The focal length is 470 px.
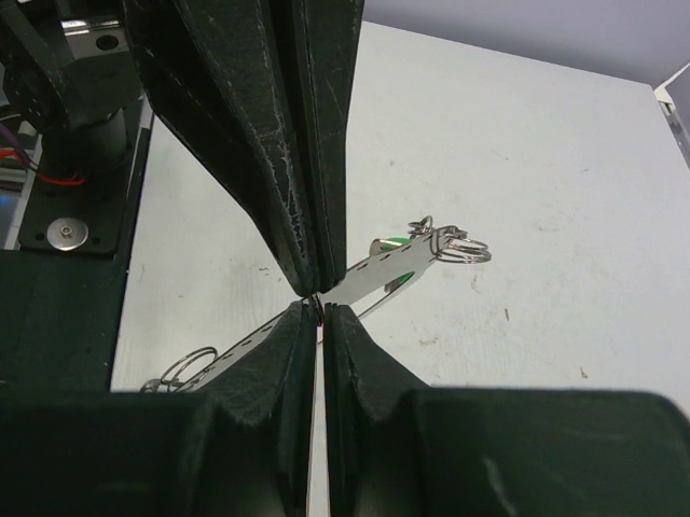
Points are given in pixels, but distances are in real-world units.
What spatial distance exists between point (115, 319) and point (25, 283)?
0.232ft

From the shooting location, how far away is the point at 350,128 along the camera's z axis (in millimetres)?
511

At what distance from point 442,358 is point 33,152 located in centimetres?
39.3

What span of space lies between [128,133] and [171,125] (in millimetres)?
318

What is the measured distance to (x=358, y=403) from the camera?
7.2cm

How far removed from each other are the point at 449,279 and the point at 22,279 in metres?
0.362

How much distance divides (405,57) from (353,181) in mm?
224

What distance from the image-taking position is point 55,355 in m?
0.322

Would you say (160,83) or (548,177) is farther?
(548,177)

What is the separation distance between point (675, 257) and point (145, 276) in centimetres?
59.8

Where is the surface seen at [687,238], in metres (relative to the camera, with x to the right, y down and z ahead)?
(0.432, -0.025, 0.600)

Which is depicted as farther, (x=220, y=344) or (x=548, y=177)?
(x=548, y=177)

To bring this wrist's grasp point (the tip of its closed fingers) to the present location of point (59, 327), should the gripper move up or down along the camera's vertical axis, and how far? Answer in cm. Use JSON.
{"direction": "down", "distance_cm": 3.3}

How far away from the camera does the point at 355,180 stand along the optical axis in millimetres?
479

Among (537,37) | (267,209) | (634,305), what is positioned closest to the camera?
(267,209)

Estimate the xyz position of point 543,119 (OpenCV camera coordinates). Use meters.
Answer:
(0.262, -0.184, 0.624)

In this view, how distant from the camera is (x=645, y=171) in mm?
639

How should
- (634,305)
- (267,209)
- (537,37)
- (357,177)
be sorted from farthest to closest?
1. (537,37)
2. (634,305)
3. (357,177)
4. (267,209)

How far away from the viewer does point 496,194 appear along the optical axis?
533 mm

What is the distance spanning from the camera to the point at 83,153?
0.357 metres

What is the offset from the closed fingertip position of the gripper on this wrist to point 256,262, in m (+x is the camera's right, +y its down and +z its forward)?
(-0.069, -0.015, 0.256)

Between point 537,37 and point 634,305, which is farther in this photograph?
point 537,37

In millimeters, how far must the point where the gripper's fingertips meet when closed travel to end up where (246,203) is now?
43

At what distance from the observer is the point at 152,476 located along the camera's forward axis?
0.031m

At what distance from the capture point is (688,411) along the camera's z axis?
0.476 m

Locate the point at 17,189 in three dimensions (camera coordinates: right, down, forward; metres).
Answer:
(-0.267, -0.057, 0.368)

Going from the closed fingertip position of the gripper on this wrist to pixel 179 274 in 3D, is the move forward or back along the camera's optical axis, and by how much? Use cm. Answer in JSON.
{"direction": "forward", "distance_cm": 23.0}
